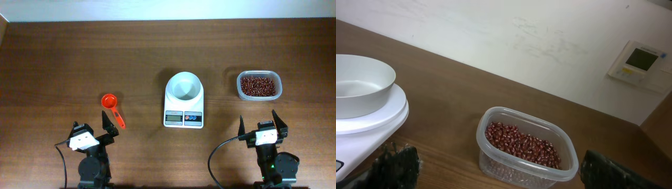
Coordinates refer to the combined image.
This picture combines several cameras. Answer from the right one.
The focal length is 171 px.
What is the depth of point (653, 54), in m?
0.535
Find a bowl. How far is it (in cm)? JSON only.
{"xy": [359, 84], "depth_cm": 29.0}
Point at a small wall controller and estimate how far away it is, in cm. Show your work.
Location: (640, 58)
Opposite edges: (637, 85), (651, 47)
Apparent size = sqrt((651 - 637)^2 + (85 - 47)^2) = 40 px
Physical size: about 12.9 cm
Distance = focal length * physical size / apparent size = 171 * 12.9 / 40 = 55.1 cm
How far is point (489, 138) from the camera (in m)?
0.267
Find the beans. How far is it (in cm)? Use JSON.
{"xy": [520, 145], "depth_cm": 28.8}
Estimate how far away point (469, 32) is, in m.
0.570
